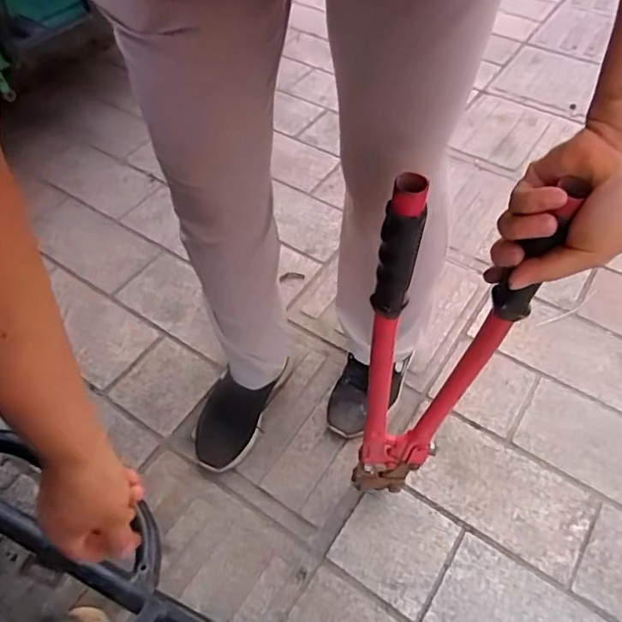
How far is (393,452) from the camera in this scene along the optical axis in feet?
2.259

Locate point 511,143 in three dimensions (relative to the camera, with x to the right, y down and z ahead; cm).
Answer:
(50.9, -42.6, 136.3)

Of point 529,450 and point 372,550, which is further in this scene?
point 529,450

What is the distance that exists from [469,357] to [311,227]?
28.10 inches

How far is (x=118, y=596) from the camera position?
0.532 meters

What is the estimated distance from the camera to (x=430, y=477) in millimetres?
844

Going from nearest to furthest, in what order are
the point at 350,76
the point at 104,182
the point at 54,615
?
the point at 350,76 < the point at 54,615 < the point at 104,182

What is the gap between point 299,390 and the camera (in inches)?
37.05

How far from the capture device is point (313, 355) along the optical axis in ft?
3.236

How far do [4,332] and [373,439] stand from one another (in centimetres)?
44.5

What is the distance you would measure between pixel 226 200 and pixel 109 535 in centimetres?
37.2

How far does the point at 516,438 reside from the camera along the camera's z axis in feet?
2.884

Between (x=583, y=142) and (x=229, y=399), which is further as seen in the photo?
(x=229, y=399)

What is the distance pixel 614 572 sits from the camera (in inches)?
29.91

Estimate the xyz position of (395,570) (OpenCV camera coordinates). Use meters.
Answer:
(0.120, 0.369, 0.762)

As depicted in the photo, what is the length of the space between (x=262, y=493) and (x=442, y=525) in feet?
0.901

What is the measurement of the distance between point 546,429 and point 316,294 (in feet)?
1.561

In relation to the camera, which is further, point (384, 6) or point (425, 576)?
point (425, 576)

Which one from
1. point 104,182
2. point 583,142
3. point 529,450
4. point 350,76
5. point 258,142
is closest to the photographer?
point 583,142

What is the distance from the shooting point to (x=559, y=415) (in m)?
0.901

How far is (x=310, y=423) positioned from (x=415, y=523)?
0.741 ft

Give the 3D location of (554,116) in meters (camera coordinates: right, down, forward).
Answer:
(0.643, -0.512, 1.414)

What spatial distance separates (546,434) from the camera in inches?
34.72
